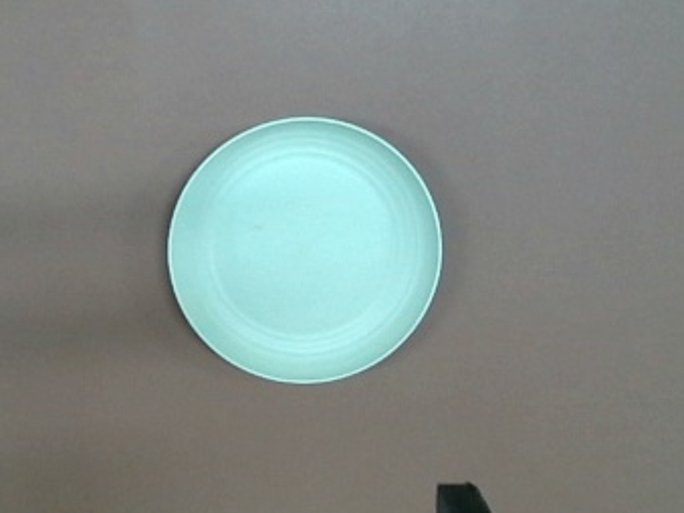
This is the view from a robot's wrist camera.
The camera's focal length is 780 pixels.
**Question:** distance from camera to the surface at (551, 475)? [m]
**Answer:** ~0.737 meters.

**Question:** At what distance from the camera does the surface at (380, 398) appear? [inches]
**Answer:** ~27.8 inches.

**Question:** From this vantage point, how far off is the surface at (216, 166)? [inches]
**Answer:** ~25.0 inches.

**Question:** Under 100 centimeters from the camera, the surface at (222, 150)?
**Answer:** Yes.

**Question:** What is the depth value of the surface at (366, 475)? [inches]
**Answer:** ~28.5 inches.

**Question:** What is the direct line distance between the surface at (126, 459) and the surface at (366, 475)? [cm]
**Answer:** ~21.8 centimeters.

